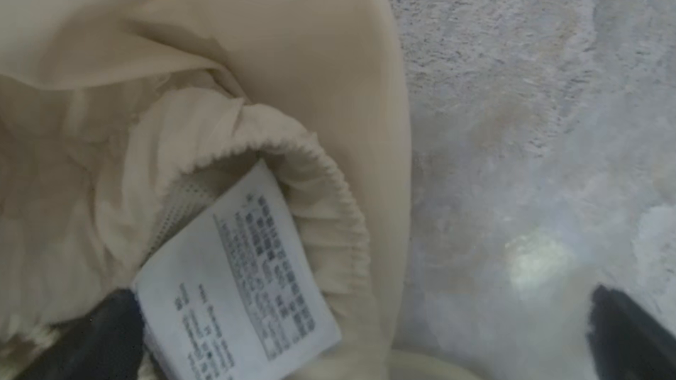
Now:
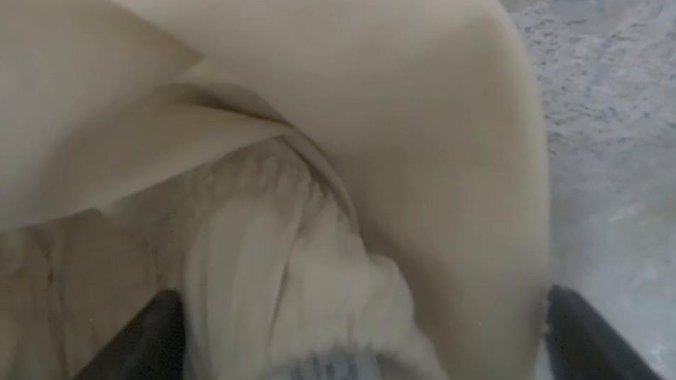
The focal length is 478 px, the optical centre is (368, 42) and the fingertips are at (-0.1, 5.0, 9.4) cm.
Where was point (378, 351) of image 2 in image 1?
[287, 157]
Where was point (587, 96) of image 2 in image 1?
[441, 44]
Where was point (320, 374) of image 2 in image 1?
[242, 224]
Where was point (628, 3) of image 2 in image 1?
out of view
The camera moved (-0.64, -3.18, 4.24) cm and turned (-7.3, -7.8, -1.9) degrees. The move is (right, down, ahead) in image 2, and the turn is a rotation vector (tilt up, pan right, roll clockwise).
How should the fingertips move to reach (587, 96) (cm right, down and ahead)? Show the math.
Same point in image 1: (441, 44)
Lens distortion: small
Without the rotation = (441, 44) rotated by (7.3, 7.8, 1.9) degrees = (511, -15)
Shift in y = -15 − 96 = -111 px
Pixels from centre = -15 − 42 = -57 px
Depth = (focal length × move down − pixels from centre × move ahead) / shift = (478 × (-3.18) − (-57) × 4.24) / (-111) = (-1520.04 − (-241.68)) / (-111) = -1278.36 / (-111) = 11.5 cm
Right of the camera = (x − centre x) × depth / focal length = (587 − 368) × 11.5 / 478 = 5.3 cm
Down from the camera = (y − centre y) × depth / focal length = (96 − 42) × 11.5 / 478 = 1.3 cm
Offset = (right, down, depth) − fingertips = (5.3, 1.3, 11.5) − (-0.1, 5.0, 9.4) = (5.4, -3.7, 2.1) cm
Would the fingertips close on that exact spot? no
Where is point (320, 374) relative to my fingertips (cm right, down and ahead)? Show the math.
Same point in image 1: (242, 224)
Lens distortion: small
Without the rotation = (242, 224) rotated by (7.3, 7.8, 1.9) degrees = (308, 150)
Shift in y = 150 − 374 = -224 px
Pixels from centre = 150 − 42 = 108 px
Depth = (focal length × move down − pixels from centre × move ahead) / shift = (478 × (-3.18) − 108 × 4.24) / (-224) = (-1520.04 − 457.92) / (-224) = -1977.96 / (-224) = 8.8 cm
Right of the camera ≈ -0.9 cm
Down from the camera ≈ 5.8 cm
Offset = (right, down, depth) − fingertips = (-0.9, 5.8, 8.8) − (-0.1, 5.0, 9.4) = (-0.8, 0.8, -0.6) cm
Would the fingertips close on that exact spot? yes
